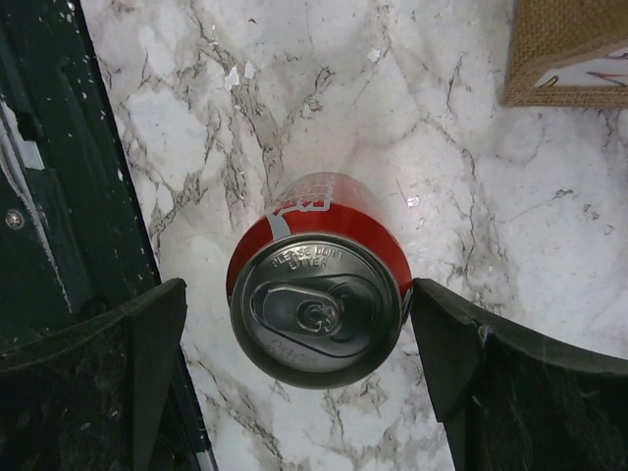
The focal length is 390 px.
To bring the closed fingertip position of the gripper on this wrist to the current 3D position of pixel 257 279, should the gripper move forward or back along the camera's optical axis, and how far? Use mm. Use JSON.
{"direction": "back", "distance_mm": 30}

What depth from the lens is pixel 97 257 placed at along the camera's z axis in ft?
0.810

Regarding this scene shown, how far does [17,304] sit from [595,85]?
0.364m

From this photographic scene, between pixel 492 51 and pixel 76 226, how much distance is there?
0.863ft

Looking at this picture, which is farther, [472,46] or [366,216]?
[472,46]

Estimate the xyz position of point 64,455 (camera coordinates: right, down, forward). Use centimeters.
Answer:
(-4.9, 4.2, 7.4)

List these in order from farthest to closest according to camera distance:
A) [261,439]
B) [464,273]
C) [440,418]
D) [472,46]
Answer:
1. [261,439]
2. [464,273]
3. [472,46]
4. [440,418]

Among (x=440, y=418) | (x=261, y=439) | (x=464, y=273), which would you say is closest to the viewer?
(x=440, y=418)

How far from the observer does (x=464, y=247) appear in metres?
0.230

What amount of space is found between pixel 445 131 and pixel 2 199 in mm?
267

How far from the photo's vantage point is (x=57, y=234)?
0.795ft

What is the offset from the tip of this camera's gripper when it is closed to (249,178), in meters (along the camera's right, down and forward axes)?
(-0.032, -0.053, 0.077)

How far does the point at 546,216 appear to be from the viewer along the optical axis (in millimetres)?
222

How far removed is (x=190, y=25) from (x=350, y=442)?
0.285 metres

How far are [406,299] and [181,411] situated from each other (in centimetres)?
22.3

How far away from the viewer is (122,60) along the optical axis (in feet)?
0.697

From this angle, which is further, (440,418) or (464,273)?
(464,273)

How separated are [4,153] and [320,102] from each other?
191mm

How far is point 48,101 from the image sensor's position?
22.1cm

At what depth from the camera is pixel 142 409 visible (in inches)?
4.23

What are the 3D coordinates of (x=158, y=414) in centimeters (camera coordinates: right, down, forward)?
(-4.9, 5.5, 11.9)

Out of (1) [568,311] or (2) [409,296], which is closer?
(2) [409,296]

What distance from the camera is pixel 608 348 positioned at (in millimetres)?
243

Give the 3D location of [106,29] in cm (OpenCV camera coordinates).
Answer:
(-11.4, -11.3, 20.8)

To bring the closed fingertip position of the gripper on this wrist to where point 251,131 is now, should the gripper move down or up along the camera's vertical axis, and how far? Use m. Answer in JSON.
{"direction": "up", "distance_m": 0.078}

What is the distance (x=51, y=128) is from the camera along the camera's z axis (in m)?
0.226

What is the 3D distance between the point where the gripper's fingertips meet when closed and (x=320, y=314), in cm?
3.2
